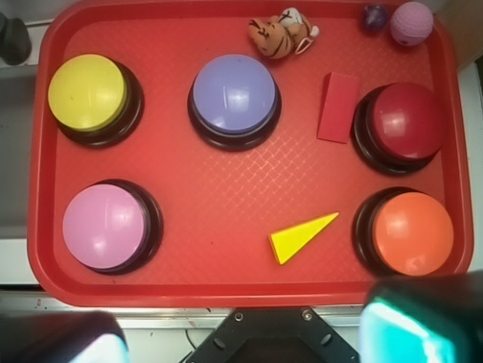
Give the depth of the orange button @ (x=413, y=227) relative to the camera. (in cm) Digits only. 25.9
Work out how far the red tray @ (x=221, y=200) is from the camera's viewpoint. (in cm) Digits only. 29.4
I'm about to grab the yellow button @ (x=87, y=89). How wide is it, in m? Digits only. 0.068
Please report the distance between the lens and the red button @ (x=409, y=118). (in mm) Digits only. 266
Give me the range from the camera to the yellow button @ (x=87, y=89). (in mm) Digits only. 265
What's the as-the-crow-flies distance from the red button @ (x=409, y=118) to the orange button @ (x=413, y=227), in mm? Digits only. 93
